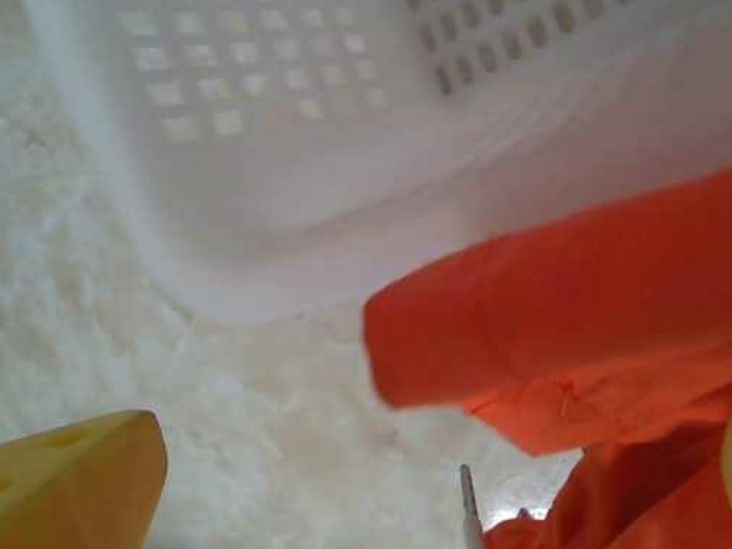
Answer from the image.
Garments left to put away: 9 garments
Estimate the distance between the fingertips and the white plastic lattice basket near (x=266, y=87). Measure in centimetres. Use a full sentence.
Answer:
From the fingertips, the distance to the white plastic lattice basket near (x=266, y=87) comes to 12.0 cm.
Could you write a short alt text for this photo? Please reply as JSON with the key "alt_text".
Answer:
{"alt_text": "Close-up from a gripper camera of fabric held up beside a perforated plastic basket on a mottled, pale surface."}
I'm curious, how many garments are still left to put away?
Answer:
There are 9 garments left to put away.
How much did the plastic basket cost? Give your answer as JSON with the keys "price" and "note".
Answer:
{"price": null, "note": "The photo doesn't show what the basket cost, so I can't tell."}
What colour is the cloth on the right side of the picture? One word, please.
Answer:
Orange
